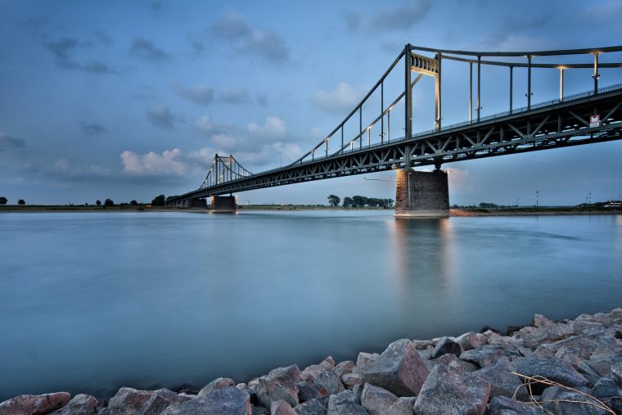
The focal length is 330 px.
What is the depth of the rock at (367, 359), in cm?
361.1
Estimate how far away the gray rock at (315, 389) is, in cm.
284.2
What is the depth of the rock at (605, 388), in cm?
235.2
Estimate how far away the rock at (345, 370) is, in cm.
348.0
